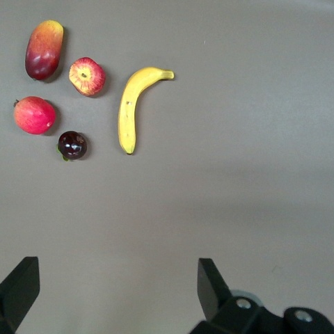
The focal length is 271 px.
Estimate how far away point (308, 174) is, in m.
0.586
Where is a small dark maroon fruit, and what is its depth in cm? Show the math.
Pixel: (71, 145)
Edges: (57, 145), (86, 145)
Size in the image = 86 - 57 = 29 px
Actual size ≈ 5.8 cm
Distance = focal length × actual size / size in the image = 271 × 5.8 / 29 = 54.2 cm
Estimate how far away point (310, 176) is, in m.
0.586
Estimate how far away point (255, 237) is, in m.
0.611
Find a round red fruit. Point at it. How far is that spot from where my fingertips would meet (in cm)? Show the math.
Where the fingertips would meet: at (117, 271), depth ≈ 16.4 cm
Round red fruit: at (35, 115), depth ≈ 53.1 cm
Forward = object depth - fingertip depth = 53.1 - 16.4 = 36.7 cm
Right of the fingertips ≈ -18.7 cm
Down from the fingertips ≈ -17.1 cm
Straight-line distance = √(forward² + right² + down²) = √(36.7² + (-18.7)² + (-17.1)²) = 44.6 cm
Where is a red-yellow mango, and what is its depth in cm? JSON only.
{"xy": [43, 50], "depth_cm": 52.4}
